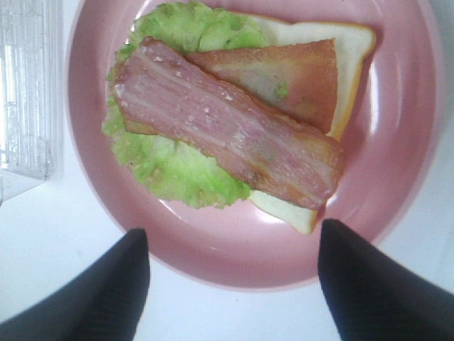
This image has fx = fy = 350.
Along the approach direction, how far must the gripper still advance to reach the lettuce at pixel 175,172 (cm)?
9.6 cm
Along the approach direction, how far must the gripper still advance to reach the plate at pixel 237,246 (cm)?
8.9 cm
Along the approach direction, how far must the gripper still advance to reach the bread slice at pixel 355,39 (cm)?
7.0 cm
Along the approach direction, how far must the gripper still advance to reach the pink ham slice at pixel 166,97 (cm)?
9.8 cm
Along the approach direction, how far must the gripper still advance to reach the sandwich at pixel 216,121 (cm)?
8.4 cm
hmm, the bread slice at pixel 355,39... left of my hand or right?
Right
